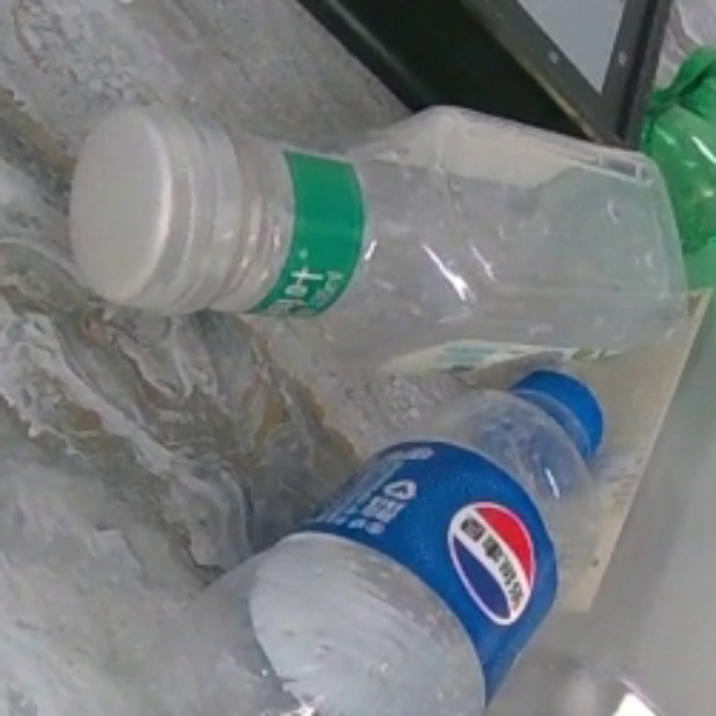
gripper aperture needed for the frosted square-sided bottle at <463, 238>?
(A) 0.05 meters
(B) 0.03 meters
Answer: (A)
